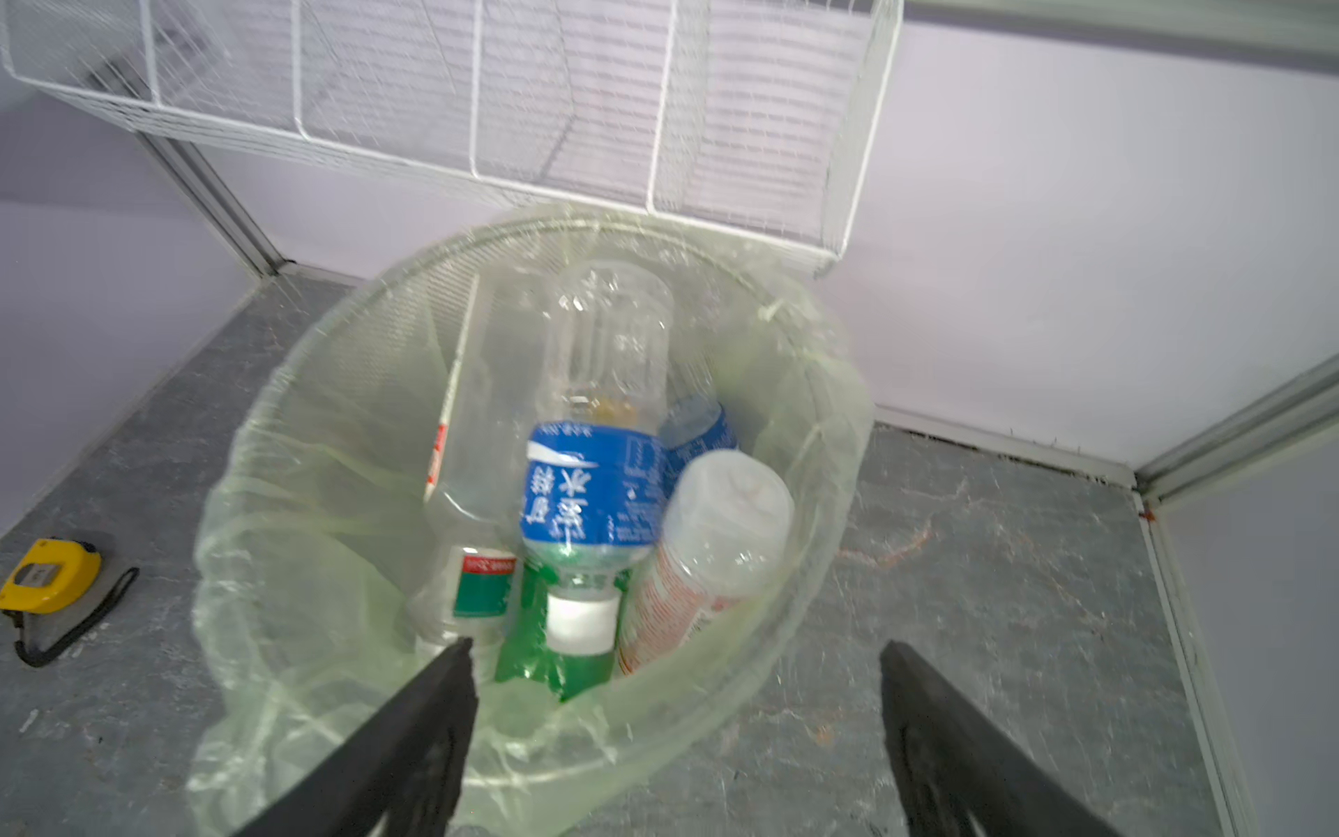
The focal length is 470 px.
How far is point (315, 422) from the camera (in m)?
0.225
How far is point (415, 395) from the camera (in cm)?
26.6
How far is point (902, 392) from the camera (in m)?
0.561
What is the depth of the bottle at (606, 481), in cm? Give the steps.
True size ≈ 6.0 cm
Opposite edges: (527, 471), (661, 489)
Size in the image = √((661 − 527)² + (489 − 471)²) = 135 px
Distance from the camera = focal length × true size / size in the image = 470 × 6.0 / 135 = 20.9 cm
